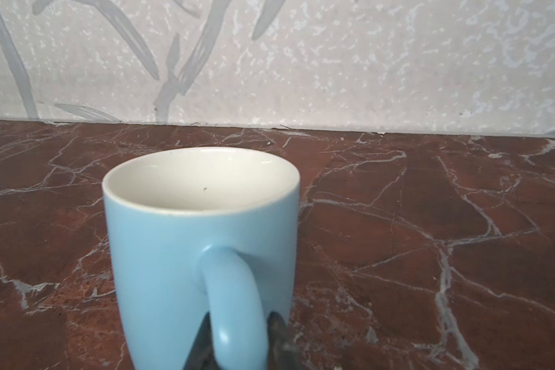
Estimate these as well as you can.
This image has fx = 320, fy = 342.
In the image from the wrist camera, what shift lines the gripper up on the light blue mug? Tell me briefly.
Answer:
21 millimeters left and 19 millimeters up.
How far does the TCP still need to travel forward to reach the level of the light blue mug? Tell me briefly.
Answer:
18 millimeters ahead.
